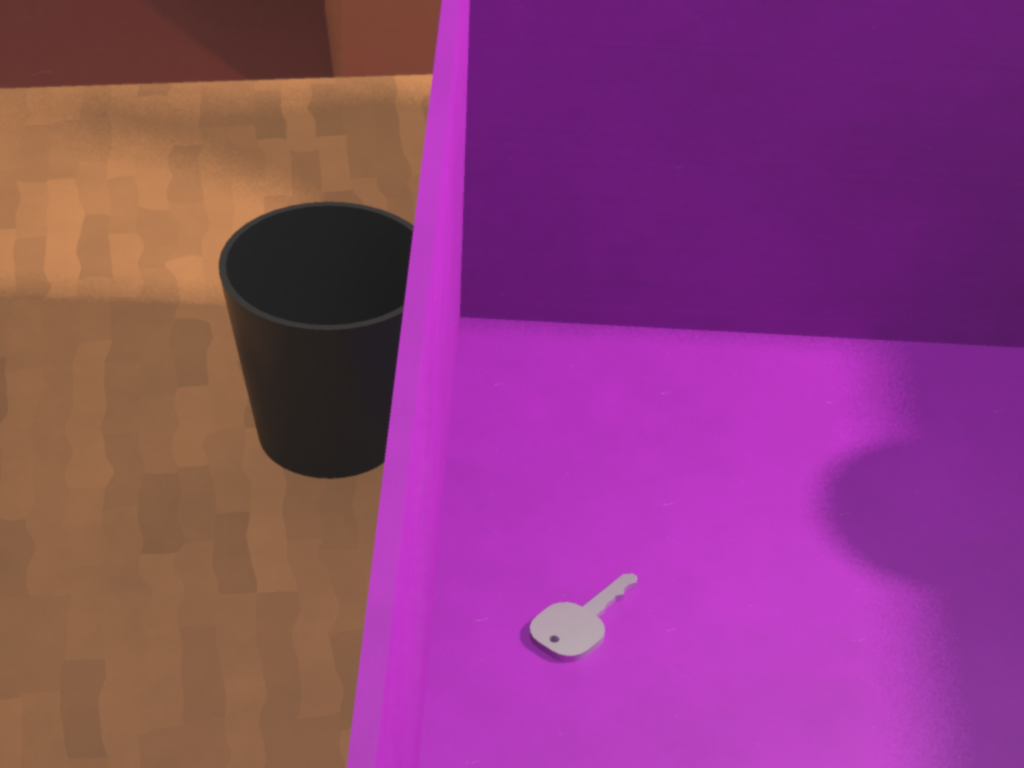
Q1. How far away from the viewer does the key located at (576,623) sit? No need to be exact.
A1. 89 cm

Q2. Which one's further back, the surface at (816,293) or the surface at (638,626)?
A2. the surface at (816,293)

Q3. What's the range from the camera to the cup located at (319,368)? No need to be exact.
A3. 91 cm

Q4. camera to the surface at (621,114) distance pls
No need to be exact.
A4. 98 cm

Q5. Where along the depth axis is the surface at (809,321), counting from the camera? No need to be exact.
A5. 104 cm

